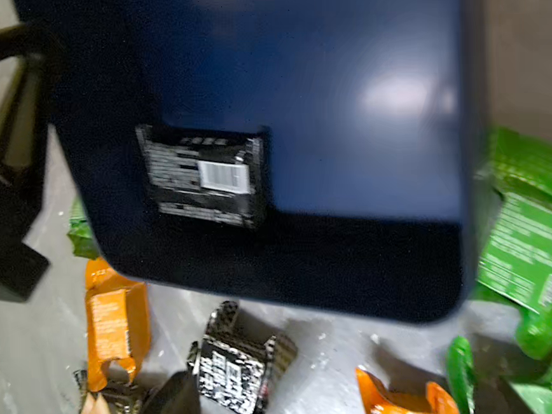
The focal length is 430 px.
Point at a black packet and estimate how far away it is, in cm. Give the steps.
Position in the image: (203, 166)
Opposite edges: (198, 218), (204, 131)
Span in pixels = sqrt((204 - 198)^2 + (218 - 131)^2) = 87 px
Real span ≈ 4.9 cm
Distance from the camera = focal length * real span / span in pixels = 430 * 4.9 / 87 = 24.2 cm
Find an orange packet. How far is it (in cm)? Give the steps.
Position in the image: (118, 309)
Opposite edges: (87, 325), (149, 323)
Span in pixels = sqrt((149 - 87)^2 + (325 - 323)^2) = 62 px
Real span ≈ 4.2 cm
Distance from the camera = focal length * real span / span in pixels = 430 * 4.2 / 62 = 29.1 cm
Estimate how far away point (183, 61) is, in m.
0.240
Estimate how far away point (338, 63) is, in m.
0.205
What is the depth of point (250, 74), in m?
0.226
